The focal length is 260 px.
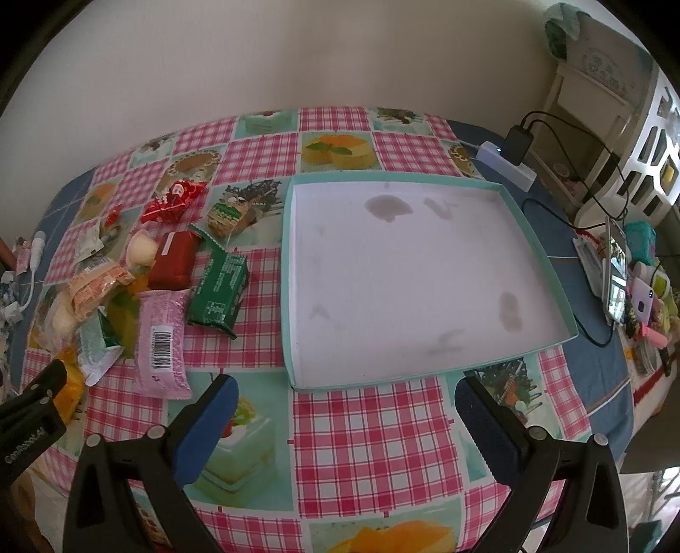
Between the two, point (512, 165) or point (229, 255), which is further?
point (512, 165)

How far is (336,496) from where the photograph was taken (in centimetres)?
15.0

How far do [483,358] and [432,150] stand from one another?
345mm

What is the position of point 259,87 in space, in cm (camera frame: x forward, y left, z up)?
(37.3, 17.0, 42.4)

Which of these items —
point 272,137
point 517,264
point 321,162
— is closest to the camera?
point 517,264

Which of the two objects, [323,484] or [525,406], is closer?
[323,484]

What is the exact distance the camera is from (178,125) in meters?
0.40

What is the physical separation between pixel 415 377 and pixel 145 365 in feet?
0.73

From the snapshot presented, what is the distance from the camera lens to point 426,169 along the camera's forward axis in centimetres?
34.2

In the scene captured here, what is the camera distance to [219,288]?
0.691ft

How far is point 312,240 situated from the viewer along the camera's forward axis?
0.872ft

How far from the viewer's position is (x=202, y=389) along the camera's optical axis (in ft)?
0.63

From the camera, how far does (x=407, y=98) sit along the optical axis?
1.373 feet

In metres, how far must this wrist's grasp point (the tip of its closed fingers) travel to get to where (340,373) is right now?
0.08

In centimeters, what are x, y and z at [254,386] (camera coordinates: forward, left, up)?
(19.8, 7.4, -7.1)

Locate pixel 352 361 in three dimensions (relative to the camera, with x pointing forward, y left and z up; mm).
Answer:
(211, -6, -50)

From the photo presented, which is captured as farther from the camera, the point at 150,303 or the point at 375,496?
the point at 150,303

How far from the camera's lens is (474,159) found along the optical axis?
37.8 centimetres

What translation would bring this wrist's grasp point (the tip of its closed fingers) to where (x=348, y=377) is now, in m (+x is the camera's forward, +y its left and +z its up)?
(0.075, -0.002, -0.026)

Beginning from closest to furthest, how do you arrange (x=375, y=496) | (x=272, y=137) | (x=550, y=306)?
(x=375, y=496) → (x=550, y=306) → (x=272, y=137)

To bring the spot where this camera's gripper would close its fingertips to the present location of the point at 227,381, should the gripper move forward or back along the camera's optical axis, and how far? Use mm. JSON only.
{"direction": "back", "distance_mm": 40}

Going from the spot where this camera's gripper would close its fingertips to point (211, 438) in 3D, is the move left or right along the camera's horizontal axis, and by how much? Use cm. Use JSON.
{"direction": "left", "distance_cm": 4.7}

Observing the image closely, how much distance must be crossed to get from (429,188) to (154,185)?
0.43m

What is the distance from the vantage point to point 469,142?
41.0cm

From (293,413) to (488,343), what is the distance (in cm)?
18.6

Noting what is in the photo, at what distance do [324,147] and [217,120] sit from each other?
0.841 ft

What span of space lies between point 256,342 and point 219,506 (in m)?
0.15
